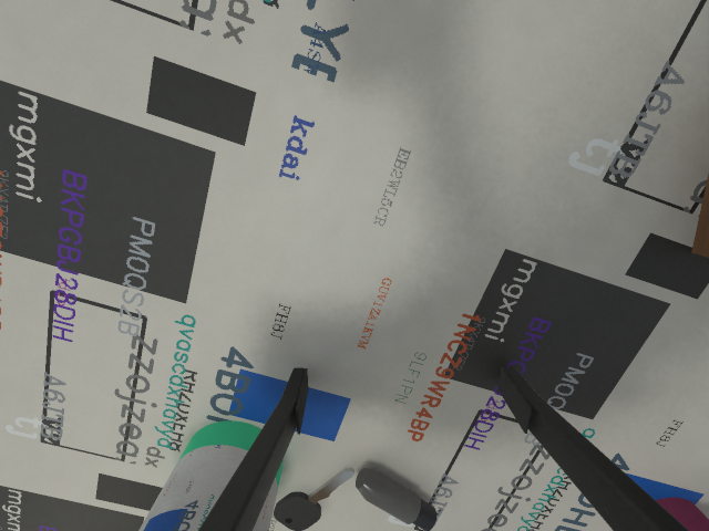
[request] Based on this photo, what's the distance between the plug near (396, 498) and the key near (306, 506) in cm?
[reply] about 5.1 cm
[request] Based on this photo, what's the distance between the point at (506, 123) and the point at (150, 167) in cm?
[reply] about 13.7 cm
[request] Based on this photo, what's the distance between the point at (229, 447) and the point at (213, 497) in cm?
[reply] about 2.4 cm
